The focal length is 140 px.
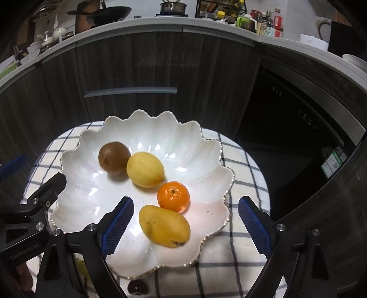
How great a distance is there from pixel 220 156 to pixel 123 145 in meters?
0.163

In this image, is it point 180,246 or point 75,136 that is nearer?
point 180,246

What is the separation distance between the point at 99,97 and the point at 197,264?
0.894 meters

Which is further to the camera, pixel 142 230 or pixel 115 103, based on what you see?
pixel 115 103

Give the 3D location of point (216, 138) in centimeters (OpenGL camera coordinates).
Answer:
(7.6, 5.0, -34.7)

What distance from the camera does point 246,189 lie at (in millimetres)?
253

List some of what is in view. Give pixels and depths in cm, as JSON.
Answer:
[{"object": "mango", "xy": [164, 226], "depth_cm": 15.2}]

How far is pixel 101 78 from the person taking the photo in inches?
23.38

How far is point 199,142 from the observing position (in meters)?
0.249

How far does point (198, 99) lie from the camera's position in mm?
730

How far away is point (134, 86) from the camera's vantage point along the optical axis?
65.6 centimetres

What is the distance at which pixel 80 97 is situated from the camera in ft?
2.106

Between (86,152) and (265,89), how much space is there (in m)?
0.695

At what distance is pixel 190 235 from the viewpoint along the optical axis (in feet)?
0.533

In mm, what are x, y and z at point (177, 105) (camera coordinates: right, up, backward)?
(-46, 293, -759)

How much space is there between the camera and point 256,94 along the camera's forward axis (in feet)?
1.977

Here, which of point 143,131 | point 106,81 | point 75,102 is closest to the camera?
point 143,131

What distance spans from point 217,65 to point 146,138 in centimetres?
56.3
